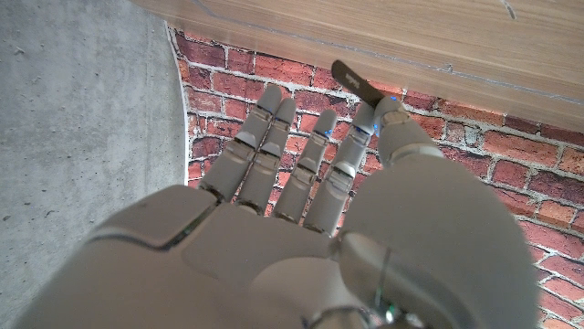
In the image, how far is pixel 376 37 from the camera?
28.2cm

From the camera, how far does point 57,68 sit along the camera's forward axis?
0.353 meters

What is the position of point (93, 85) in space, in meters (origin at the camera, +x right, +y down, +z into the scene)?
(-0.412, -0.162, 0.413)

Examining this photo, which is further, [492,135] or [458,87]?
[492,135]

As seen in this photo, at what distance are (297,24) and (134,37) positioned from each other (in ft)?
1.358

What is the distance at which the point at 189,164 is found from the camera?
743 millimetres

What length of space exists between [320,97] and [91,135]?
0.585 metres

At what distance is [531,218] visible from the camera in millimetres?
576

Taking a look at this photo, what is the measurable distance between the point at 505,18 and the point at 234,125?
0.681m

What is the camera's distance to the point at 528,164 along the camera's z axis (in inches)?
21.96

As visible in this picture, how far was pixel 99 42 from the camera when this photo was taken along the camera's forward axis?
40.5 cm

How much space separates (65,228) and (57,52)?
1.051 feet

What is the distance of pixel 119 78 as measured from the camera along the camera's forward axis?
45.8 centimetres

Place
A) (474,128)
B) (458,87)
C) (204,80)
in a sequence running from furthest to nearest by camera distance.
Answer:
(204,80), (474,128), (458,87)

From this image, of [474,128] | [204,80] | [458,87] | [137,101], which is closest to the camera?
[458,87]

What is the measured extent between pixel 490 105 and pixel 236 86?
71.7 cm

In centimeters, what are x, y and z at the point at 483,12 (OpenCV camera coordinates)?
(15.9, -12.4, 17.2)

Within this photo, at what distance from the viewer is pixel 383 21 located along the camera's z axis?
0.761 ft

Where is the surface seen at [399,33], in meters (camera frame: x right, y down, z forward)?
(0.129, -0.158, 0.252)

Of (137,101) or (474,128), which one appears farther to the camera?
(474,128)

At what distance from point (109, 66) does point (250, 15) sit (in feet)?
1.125

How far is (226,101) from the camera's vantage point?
0.702 meters

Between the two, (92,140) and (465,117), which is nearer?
(92,140)
